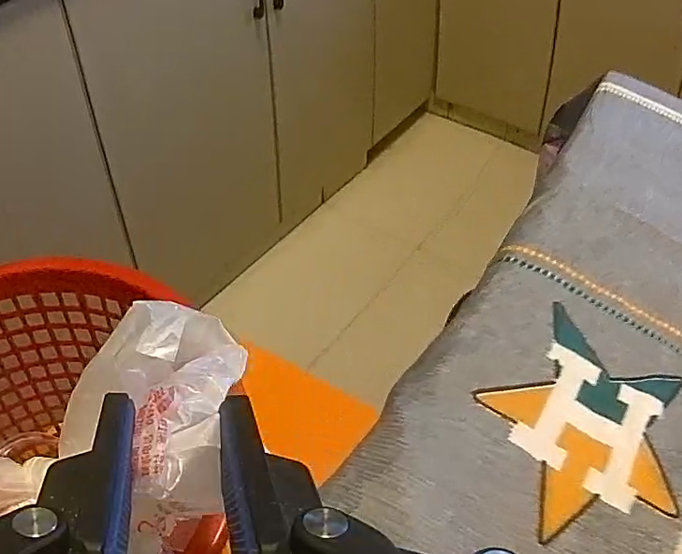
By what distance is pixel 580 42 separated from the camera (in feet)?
4.383

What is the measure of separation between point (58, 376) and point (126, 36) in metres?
0.586

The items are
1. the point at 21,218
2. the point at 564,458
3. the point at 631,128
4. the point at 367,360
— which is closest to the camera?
the point at 564,458

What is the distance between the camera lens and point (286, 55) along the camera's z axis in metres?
1.039

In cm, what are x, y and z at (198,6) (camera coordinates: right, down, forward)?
(-19.9, -41.9, 79.7)

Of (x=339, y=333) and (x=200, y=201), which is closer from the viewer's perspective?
(x=200, y=201)

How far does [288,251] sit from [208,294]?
0.237 m

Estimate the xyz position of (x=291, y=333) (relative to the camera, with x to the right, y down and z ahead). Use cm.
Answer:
(-10.0, 11.5, 116.8)

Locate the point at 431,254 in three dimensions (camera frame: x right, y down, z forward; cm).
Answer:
(21.7, -5.2, 135.1)

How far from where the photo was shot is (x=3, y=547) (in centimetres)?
6.1

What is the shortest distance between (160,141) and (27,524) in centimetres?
86.7

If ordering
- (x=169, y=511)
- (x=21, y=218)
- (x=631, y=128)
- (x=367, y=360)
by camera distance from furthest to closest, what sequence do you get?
1. (x=367, y=360)
2. (x=21, y=218)
3. (x=631, y=128)
4. (x=169, y=511)

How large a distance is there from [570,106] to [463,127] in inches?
48.63

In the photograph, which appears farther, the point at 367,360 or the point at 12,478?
the point at 367,360

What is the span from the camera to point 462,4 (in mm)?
1467

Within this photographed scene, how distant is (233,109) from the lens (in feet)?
3.209

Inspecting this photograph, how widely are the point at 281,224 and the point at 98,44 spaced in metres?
0.677

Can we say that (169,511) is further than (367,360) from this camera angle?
No

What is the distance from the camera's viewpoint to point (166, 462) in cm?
11.2

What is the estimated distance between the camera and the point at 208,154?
976 mm

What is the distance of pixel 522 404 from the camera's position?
0.223 metres

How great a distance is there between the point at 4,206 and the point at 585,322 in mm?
693

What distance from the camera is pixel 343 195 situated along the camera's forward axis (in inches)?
58.16
